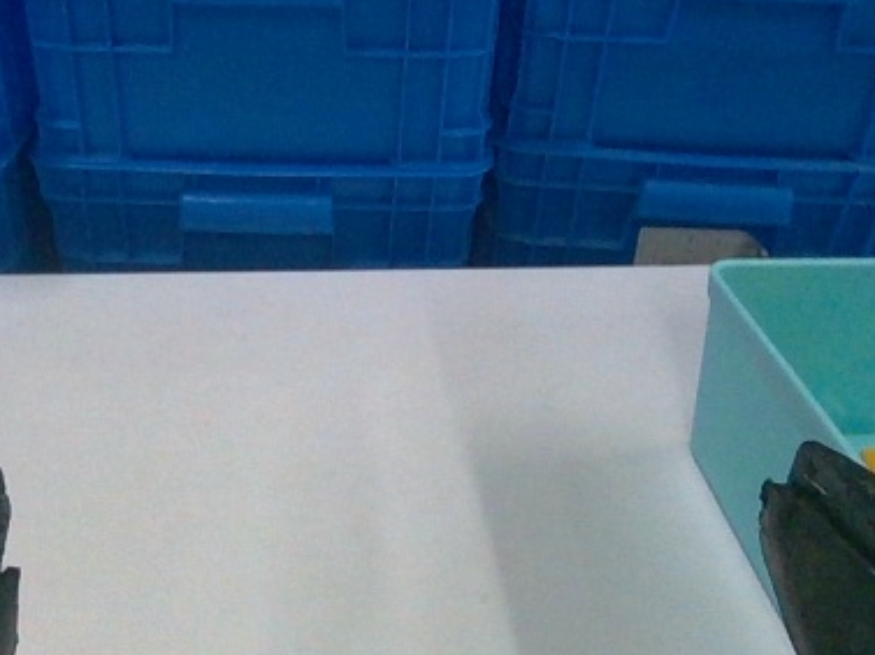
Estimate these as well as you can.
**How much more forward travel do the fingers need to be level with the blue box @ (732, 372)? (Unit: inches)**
9.8 inches

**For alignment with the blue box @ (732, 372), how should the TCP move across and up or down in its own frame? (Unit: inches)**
Right 6.8 inches / down 7.1 inches

